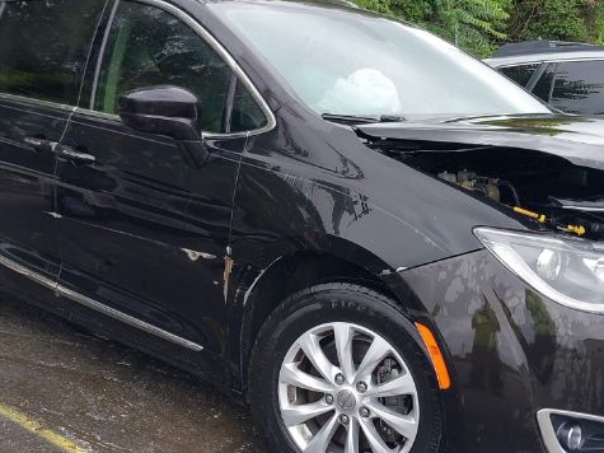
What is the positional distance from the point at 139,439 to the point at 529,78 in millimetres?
4489

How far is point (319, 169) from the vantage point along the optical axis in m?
2.78

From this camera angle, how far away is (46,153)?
3.73 meters

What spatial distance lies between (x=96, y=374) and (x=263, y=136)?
161 centimetres

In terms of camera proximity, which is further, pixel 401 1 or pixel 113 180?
pixel 401 1

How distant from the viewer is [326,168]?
2.77 m

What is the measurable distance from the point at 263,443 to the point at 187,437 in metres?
0.31

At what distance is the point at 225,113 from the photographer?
313 cm

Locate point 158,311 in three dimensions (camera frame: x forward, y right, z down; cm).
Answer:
(331, -56, 33)

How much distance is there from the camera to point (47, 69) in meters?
3.93

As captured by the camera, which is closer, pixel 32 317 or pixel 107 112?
pixel 107 112

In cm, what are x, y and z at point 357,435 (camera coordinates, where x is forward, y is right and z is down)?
(271, 18, 67)

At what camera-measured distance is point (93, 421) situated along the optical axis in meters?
3.45

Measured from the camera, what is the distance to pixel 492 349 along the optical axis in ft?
7.83

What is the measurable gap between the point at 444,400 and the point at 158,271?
1303 millimetres

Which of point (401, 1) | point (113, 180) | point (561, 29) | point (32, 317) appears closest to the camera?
point (113, 180)

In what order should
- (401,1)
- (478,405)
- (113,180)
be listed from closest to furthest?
(478,405)
(113,180)
(401,1)

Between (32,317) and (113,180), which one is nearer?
(113,180)

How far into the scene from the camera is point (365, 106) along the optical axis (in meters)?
3.21

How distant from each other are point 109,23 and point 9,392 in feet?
5.46

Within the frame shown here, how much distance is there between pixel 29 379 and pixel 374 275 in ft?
6.53

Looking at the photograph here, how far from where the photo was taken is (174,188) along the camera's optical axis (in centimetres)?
317

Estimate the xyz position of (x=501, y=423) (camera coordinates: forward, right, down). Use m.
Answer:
(2.40, 0.57, 0.56)
